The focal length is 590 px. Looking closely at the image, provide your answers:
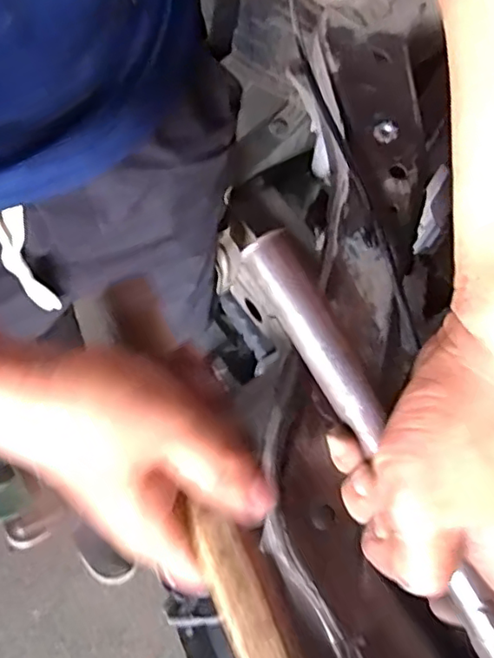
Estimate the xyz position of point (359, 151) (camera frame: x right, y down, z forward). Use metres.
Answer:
(0.071, -0.112, 0.377)

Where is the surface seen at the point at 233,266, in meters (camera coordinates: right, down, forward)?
(-0.016, -0.073, 0.697)

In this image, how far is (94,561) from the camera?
41.83 inches

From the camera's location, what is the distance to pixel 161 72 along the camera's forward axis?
438 mm

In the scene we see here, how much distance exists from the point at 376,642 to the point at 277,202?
568 millimetres

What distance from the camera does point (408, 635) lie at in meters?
0.271

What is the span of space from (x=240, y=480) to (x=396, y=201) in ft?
0.664

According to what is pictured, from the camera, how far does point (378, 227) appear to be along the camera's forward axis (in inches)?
13.76

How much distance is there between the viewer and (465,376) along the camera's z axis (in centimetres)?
21.5

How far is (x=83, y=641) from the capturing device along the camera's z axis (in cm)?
104.5

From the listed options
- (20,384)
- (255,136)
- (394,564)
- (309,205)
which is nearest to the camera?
(394,564)

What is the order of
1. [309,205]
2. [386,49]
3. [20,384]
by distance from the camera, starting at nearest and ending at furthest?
[20,384] < [386,49] < [309,205]

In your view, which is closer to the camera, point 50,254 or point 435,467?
point 435,467

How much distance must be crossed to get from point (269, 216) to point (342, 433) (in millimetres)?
527

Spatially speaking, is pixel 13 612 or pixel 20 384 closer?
pixel 20 384

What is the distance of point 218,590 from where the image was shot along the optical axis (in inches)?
10.22

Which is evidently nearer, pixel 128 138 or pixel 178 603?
pixel 128 138

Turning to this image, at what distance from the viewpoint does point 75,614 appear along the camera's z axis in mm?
1061

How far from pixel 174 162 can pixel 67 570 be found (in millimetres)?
876

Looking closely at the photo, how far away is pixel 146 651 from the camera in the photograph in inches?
41.18

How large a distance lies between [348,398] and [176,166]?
1.041ft

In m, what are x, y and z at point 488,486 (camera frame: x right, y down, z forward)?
(0.084, 0.055, 0.202)

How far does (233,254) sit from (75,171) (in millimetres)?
269
